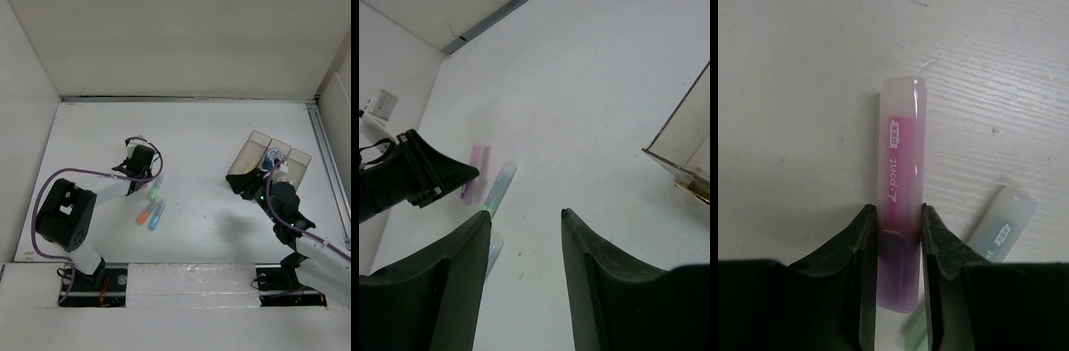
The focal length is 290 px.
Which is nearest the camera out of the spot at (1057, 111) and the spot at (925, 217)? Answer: The spot at (925, 217)
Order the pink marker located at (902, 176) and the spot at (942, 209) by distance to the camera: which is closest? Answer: The pink marker located at (902, 176)
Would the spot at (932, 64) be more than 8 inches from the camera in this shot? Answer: No
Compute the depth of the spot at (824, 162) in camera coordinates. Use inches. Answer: 6.5 inches
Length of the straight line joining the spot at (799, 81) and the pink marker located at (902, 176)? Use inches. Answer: 3.2 inches
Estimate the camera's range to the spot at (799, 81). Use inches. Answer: 6.3 inches
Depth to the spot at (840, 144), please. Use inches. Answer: 6.5 inches
